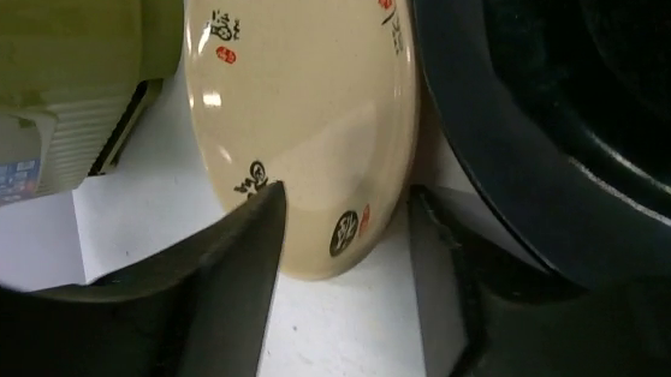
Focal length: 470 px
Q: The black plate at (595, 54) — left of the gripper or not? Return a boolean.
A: False
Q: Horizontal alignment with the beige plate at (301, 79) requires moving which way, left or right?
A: Left
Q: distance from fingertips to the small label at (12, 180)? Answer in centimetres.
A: 33.9 cm
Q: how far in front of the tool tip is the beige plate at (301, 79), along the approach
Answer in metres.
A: 0.055 m
